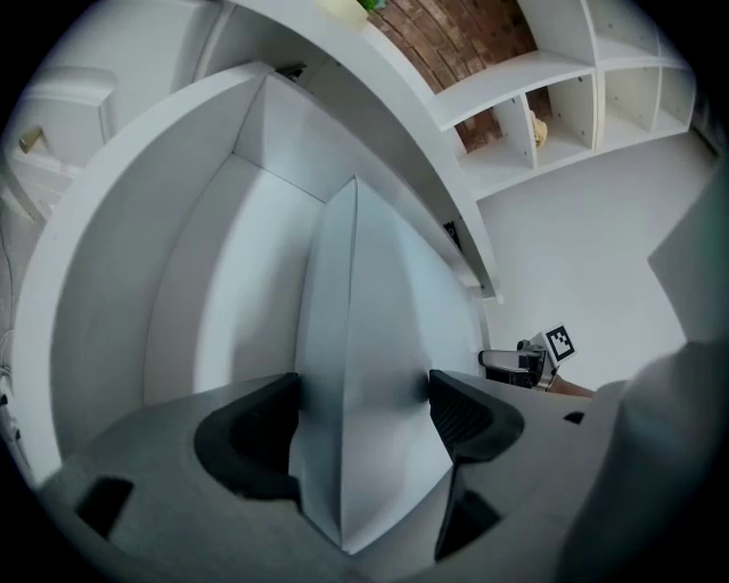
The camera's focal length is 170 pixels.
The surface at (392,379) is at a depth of 7.7 cm.
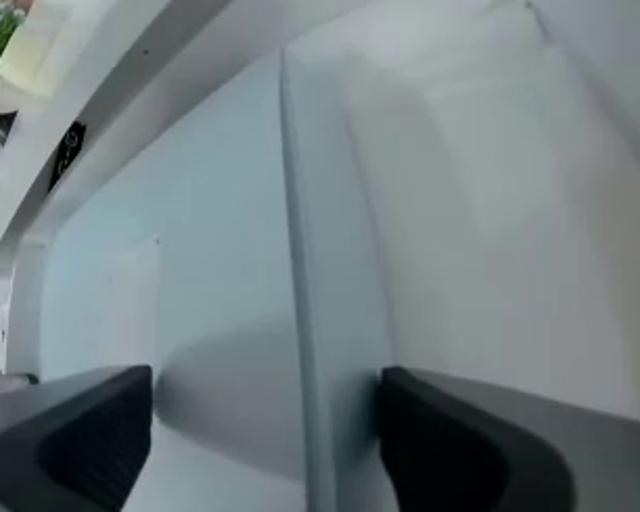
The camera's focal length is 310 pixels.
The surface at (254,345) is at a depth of 8.6 cm.
